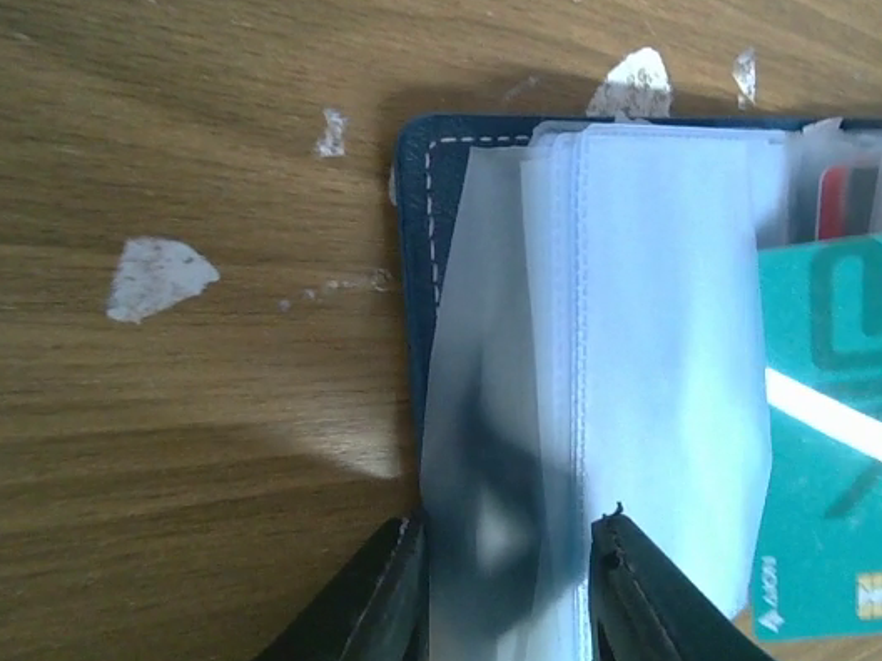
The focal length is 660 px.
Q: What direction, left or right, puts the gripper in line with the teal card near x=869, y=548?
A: right
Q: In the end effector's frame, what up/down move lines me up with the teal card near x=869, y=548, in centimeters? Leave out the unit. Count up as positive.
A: -2.3
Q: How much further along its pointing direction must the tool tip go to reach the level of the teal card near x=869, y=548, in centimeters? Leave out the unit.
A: 2.5
